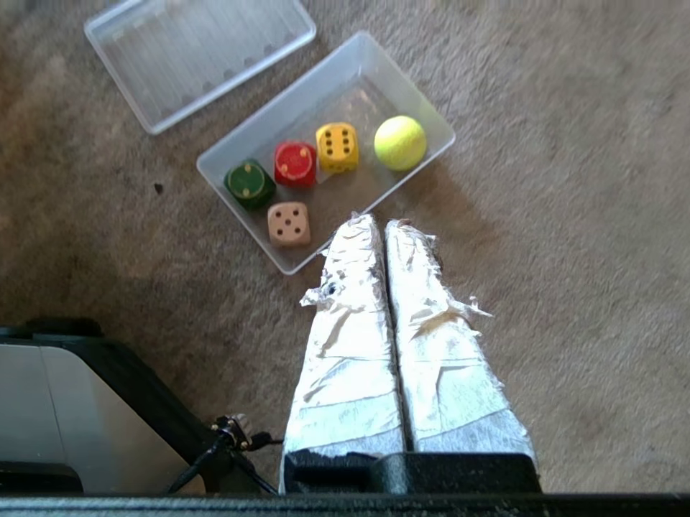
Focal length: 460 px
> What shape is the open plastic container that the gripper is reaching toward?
The container is rectangular.
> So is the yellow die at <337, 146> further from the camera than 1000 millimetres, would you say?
No.
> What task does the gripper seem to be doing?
It seems to be putting small objects into a plastic container or taking them out.
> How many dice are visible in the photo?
Four dice
